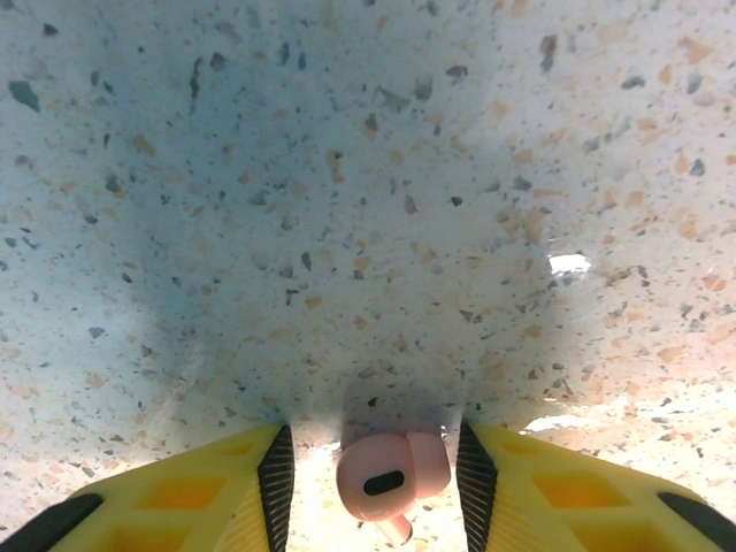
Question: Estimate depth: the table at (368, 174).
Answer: Roughly 0.067 meters.

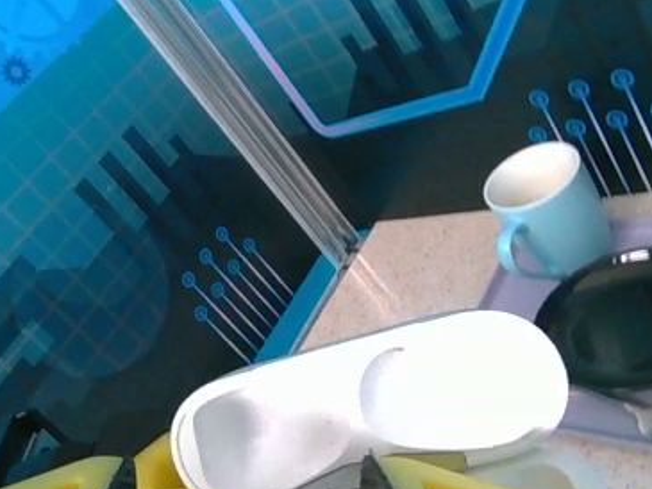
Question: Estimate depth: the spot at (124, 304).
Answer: Roughly 0.741 meters.

